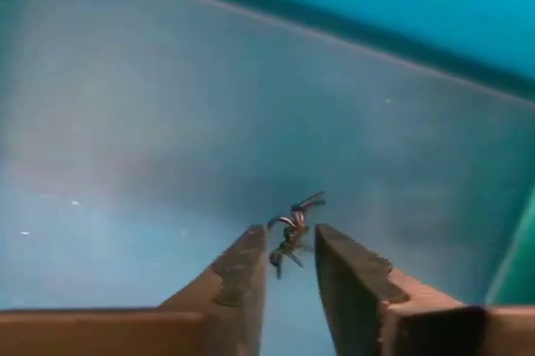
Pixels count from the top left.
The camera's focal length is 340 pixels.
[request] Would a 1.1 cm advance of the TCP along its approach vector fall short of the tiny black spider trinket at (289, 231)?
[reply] Yes.
